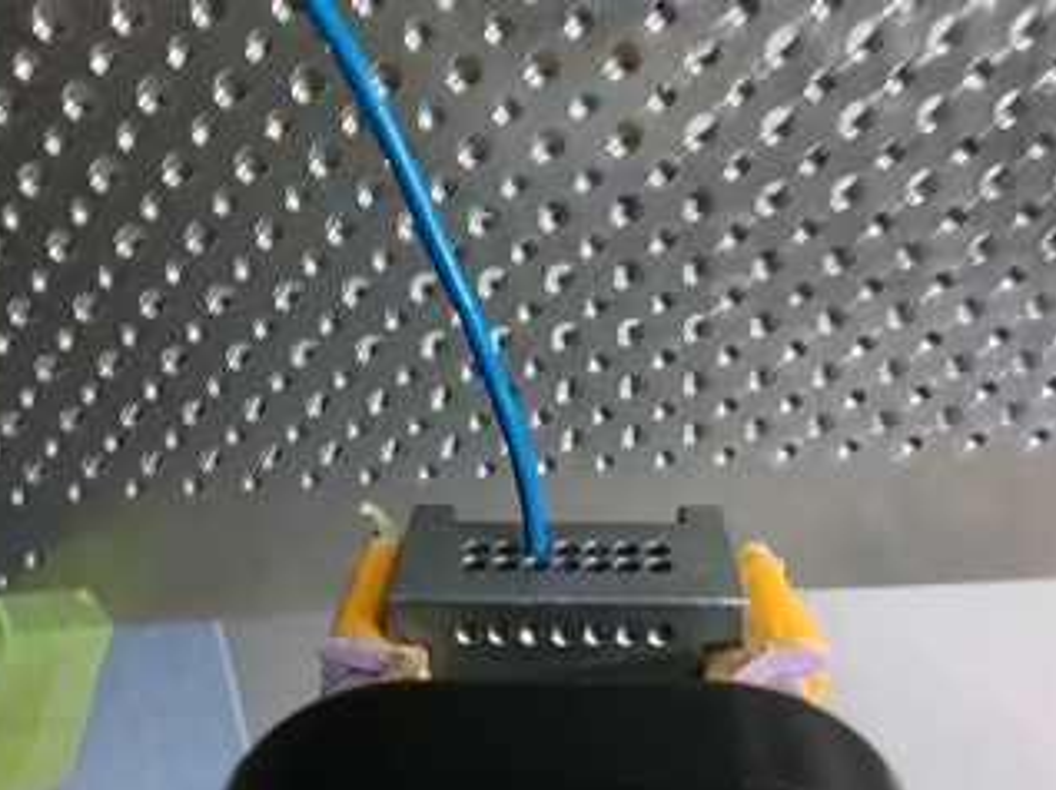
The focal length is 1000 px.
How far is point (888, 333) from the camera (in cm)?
30.2
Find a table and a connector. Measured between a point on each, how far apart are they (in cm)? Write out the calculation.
Table: at (924, 250), depth ≈ 28.6 cm
Connector: at (562, 575), depth ≈ 12.0 cm
Difference across the image ≈ 12.5 cm
Depth difference = 28.6 - 12.0 = 16.6 cm
Total distance = √(difference across the image² + depth difference²) = √(12.5² + 16.6²) = 20.8 cm
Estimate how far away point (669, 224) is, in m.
0.28
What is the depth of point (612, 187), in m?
0.27
